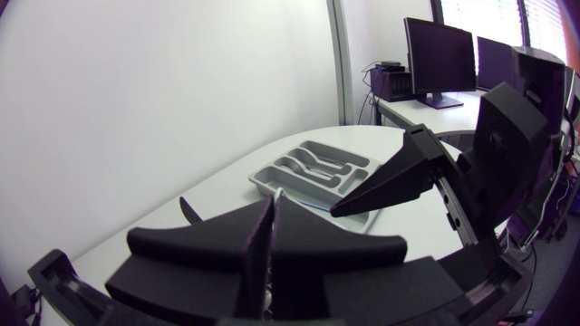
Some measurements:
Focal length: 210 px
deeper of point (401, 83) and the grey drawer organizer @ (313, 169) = Point (401, 83).
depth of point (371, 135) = 83.2 centimeters.
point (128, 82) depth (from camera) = 46.6 centimeters.
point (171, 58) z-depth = 55.0 centimeters.
